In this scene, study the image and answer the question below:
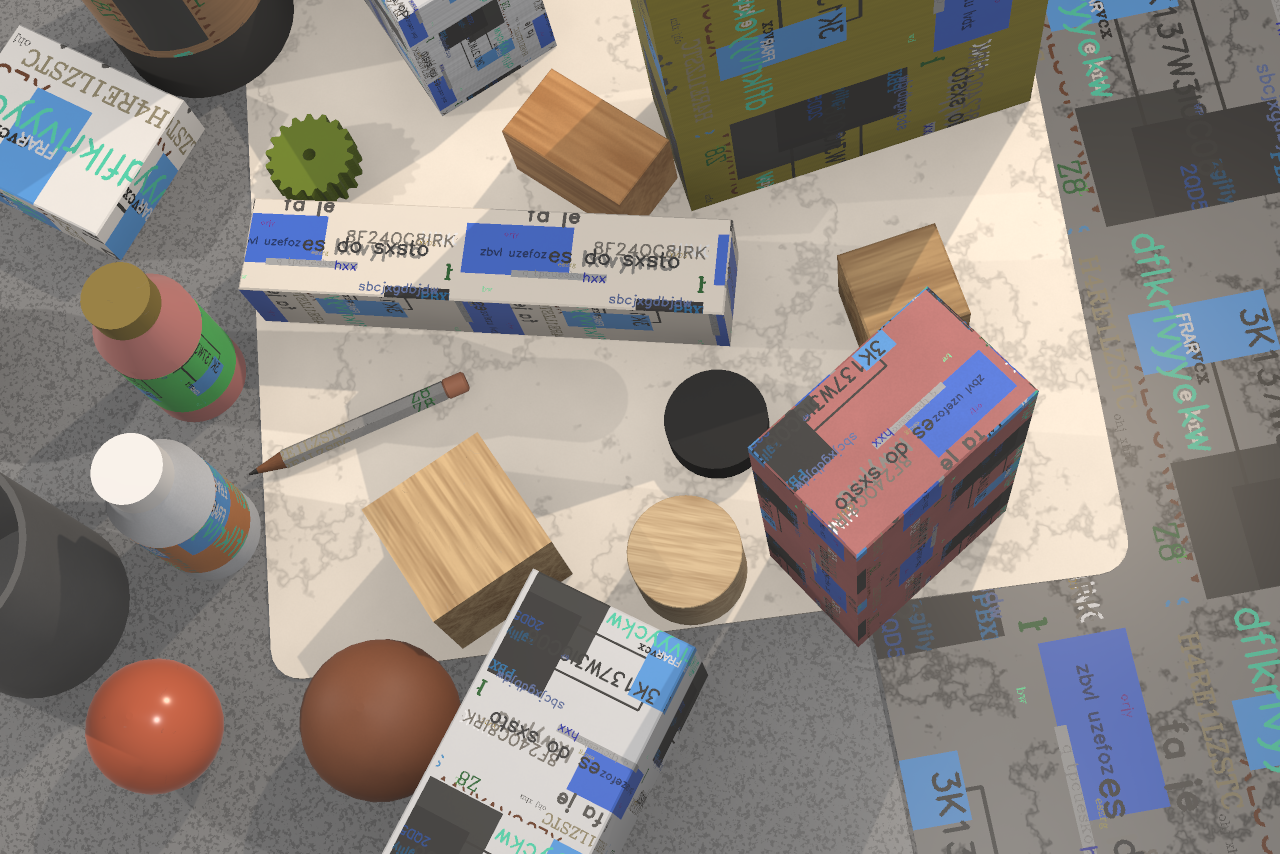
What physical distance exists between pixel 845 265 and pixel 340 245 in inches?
8.85

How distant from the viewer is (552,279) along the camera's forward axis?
79.8 centimetres

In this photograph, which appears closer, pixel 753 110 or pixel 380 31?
pixel 753 110

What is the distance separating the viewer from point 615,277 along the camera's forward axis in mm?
795

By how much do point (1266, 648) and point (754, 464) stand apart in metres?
0.94

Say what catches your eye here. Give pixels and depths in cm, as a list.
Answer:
- gear (314,160): 85.6 cm
- block (589,150): 81.5 cm

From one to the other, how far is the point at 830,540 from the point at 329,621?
0.27 metres

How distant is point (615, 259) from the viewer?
0.80 m

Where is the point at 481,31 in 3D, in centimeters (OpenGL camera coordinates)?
(-7.2, 18.1, -83.3)

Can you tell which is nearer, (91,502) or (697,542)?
(697,542)

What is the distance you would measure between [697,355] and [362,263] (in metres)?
0.15

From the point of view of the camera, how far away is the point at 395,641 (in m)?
0.76

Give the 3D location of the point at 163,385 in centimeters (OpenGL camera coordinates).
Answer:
(-20.8, 1.8, -79.5)

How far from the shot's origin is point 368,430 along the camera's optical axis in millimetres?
823

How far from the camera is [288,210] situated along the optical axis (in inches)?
32.42

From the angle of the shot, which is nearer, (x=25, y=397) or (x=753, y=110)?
(x=753, y=110)

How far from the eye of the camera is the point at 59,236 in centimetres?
88.1

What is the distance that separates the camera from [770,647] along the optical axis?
30.70 inches
